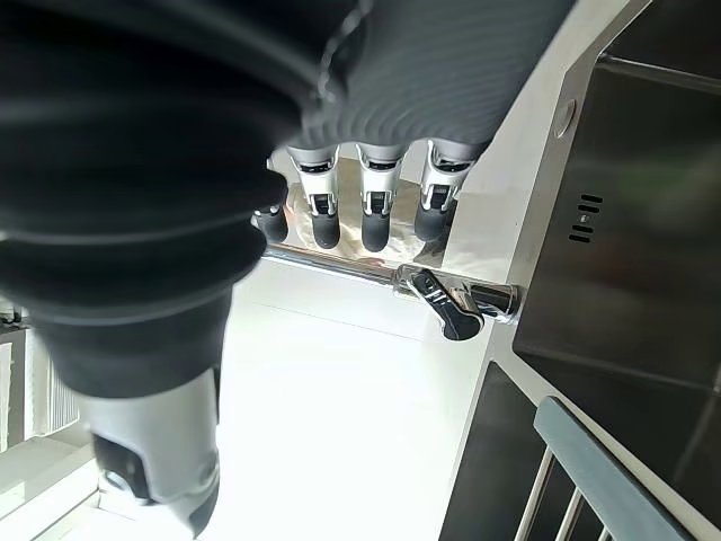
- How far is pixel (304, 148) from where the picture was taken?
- around 9.4 cm
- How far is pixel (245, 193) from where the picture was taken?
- around 6.3 cm
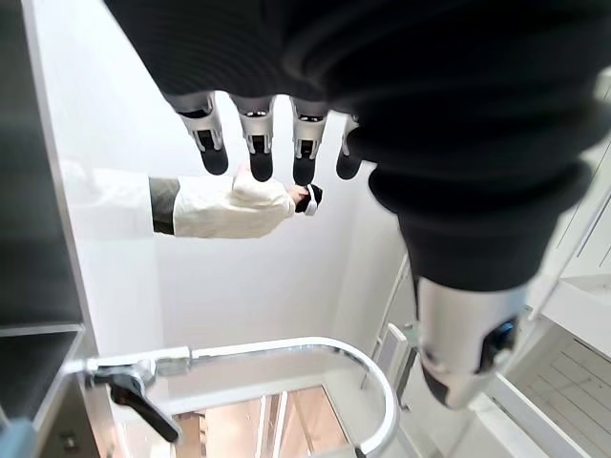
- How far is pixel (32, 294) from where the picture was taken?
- around 33.7 cm
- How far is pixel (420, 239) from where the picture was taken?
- around 6.7 cm
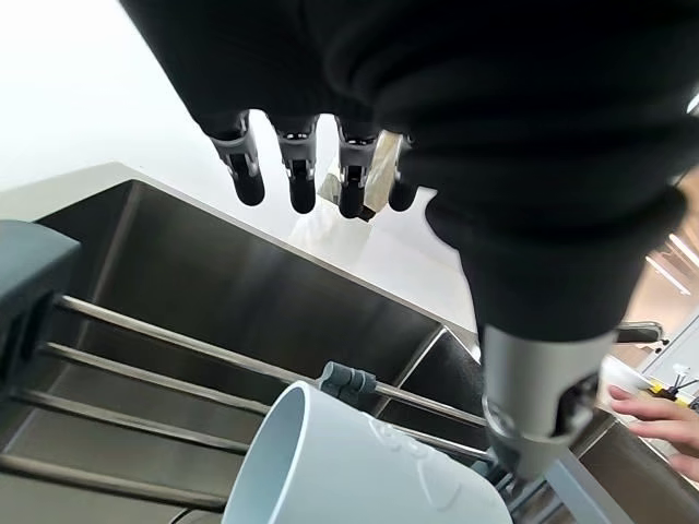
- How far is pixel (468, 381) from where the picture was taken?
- around 37.2 cm
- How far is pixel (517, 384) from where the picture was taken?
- around 8.8 cm
